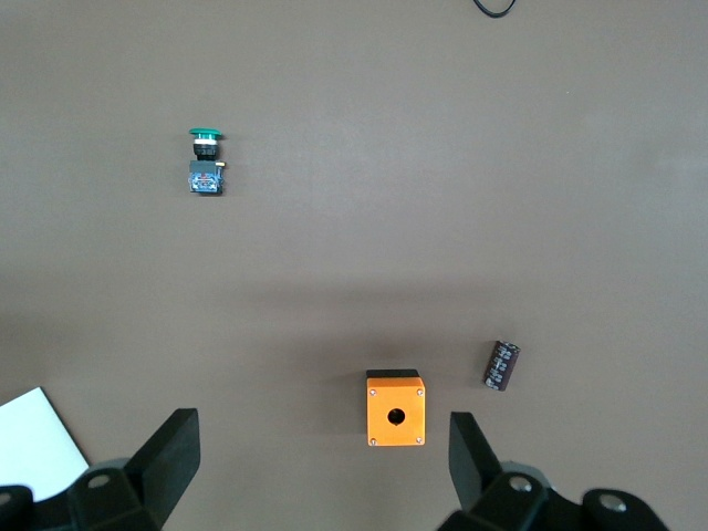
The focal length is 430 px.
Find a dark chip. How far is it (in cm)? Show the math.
Location: (501, 365)
Edges: (492, 389), (509, 343)
Span in the image = √((509 − 492)² + (389 − 343)²) = 49 px
Real span ≈ 6.6 cm
Depth = focal length × real span ÷ span in the image = 430 × 6.6 ÷ 49 = 57.9 cm
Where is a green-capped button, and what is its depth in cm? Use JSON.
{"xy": [205, 160], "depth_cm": 53.1}
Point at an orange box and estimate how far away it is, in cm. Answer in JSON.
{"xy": [395, 408], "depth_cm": 55.1}
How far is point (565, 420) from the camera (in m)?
0.605
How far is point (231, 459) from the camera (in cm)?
60.7
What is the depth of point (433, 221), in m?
0.568
